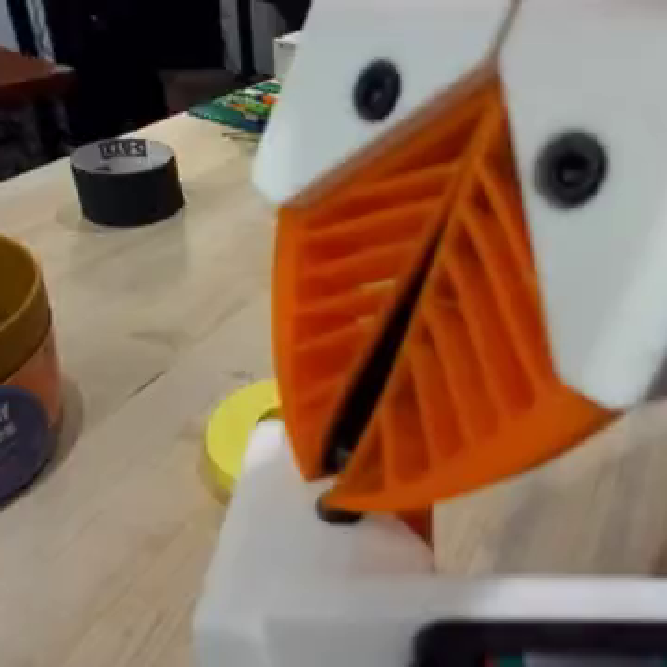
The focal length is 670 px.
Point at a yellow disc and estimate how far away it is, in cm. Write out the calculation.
Location: (251, 406)
Edges: (207, 478), (265, 380)
Apparent size = sqrt((265 - 207)^2 + (478 - 380)^2) = 114 px
Real size: about 6.6 cm
Depth = focal length * real size / apparent size = 670 * 6.6 / 114 = 38.8 cm
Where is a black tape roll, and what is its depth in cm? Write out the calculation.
Location: (123, 167)
Edges: (79, 193), (176, 170)
Apparent size = sqrt((176 - 79)^2 + (193 - 170)^2) = 100 px
Real size: about 8.1 cm
Depth = focal length * real size / apparent size = 670 * 8.1 / 100 = 54.3 cm
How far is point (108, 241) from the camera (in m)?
0.556
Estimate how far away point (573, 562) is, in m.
0.337
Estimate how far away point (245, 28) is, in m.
2.290
